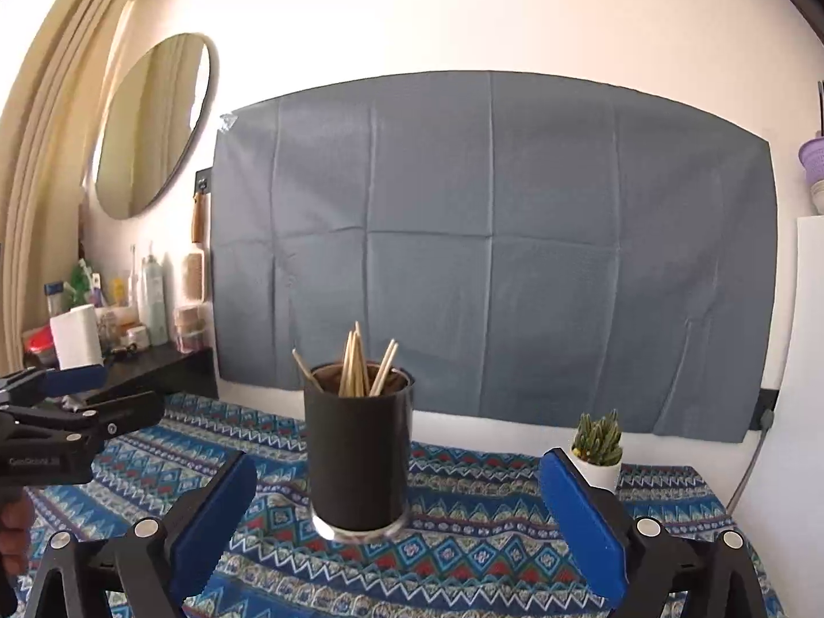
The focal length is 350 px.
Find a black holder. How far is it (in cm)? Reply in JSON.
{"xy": [357, 437], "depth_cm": 29.7}
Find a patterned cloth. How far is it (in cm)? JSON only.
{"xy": [472, 614], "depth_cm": 23.0}
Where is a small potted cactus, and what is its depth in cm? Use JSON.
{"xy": [596, 455], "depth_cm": 34.6}
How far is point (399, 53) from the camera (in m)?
0.468
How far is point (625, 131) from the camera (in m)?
0.397
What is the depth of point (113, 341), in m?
0.685
